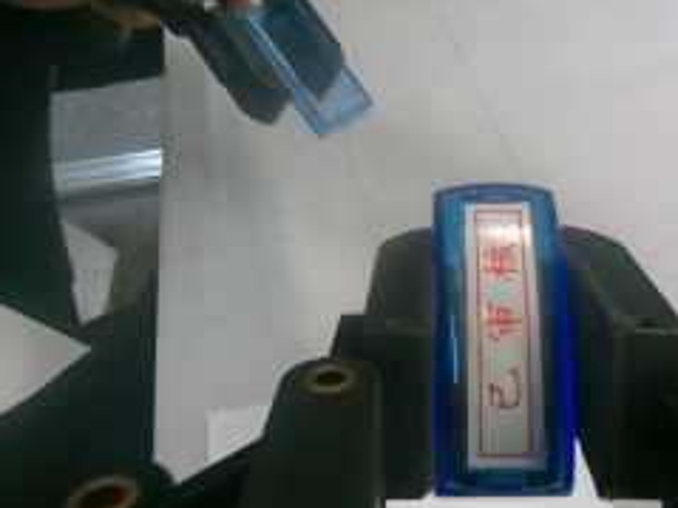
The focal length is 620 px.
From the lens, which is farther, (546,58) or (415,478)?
(546,58)

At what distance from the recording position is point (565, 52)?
41.7cm

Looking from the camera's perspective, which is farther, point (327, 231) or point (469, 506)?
point (327, 231)

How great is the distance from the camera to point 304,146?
375 millimetres

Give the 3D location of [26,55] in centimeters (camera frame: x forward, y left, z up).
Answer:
(38.6, 17.7, 11.5)

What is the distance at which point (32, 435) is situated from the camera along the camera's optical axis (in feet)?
0.977

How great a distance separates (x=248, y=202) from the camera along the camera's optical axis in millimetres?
348

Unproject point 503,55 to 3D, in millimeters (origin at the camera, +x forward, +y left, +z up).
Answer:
(421, -116, 140)

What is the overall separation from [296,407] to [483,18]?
0.446 m

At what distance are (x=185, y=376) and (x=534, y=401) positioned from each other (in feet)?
0.741

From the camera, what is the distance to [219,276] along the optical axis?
31.8cm

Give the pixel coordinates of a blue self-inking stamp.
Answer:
(500, 339)

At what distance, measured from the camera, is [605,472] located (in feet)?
0.243

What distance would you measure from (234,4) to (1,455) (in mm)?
215

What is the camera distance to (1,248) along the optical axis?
0.486 meters

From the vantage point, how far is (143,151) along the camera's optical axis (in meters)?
1.413

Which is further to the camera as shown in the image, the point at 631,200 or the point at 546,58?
the point at 546,58

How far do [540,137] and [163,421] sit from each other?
0.257 metres
